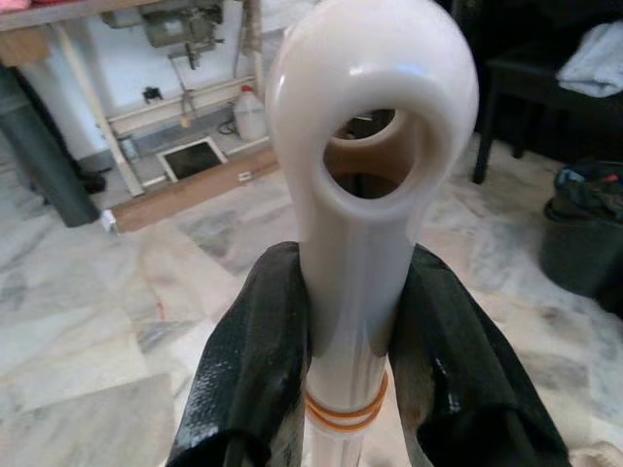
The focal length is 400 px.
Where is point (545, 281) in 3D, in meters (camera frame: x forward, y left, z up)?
(1.079, -0.628, -0.137)

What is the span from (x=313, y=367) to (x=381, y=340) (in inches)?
0.75

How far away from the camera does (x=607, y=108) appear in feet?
3.16

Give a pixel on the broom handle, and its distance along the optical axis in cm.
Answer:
[361,242], 6.4 cm

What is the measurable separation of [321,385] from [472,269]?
1.12 meters

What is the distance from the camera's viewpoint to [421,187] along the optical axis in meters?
0.06

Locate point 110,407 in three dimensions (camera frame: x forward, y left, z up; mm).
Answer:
(922, 478, -411)

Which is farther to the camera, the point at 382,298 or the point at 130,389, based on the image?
the point at 130,389

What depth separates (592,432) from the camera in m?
0.80

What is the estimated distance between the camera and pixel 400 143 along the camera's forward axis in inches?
2.60

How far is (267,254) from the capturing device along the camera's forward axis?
0.09m

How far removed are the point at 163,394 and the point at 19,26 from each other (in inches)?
41.14

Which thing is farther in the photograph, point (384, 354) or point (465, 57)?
point (384, 354)

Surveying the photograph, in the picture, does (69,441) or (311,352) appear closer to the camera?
(311,352)

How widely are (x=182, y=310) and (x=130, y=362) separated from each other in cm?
18.3

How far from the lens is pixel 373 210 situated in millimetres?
61

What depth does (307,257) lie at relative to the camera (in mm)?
72

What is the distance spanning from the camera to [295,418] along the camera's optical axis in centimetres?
6.4
